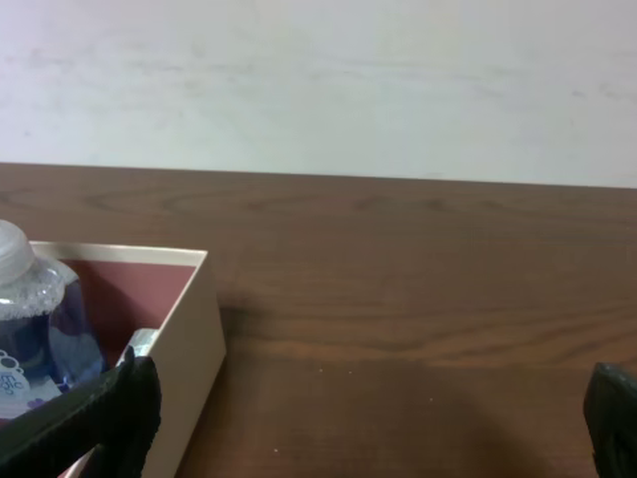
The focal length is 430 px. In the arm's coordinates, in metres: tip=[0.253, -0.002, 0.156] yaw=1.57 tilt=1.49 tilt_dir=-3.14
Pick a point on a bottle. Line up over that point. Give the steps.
Bottle: at (23, 337)
Where the gripper would land: below the image
Gap right in the image ≈ -0.181 m
Gap up in the image ≈ 0.099 m
Image right, in the arm's axes = (cos(yaw), sin(yaw)) = (cos(1.57), sin(1.57)) = (0.001, 1.000)
Image up, in the arm's axes = (-sin(yaw), cos(yaw)) = (-1.000, 0.001)
Move = gap right × image right + gap up × image up = -0.181 × (0.001, 1.000) + 0.099 × (-1.000, 0.001) = (-0.099, -0.181) m
New position = tip + move = (0.253, -0.002) + (-0.099, -0.181) = (0.154, -0.183) m
Distance to move = √((-0.099)² + (-0.181)²) = 0.206 m
Lined up before the move (within 0.02 m)? 0.206 ≥ 0.02, so no
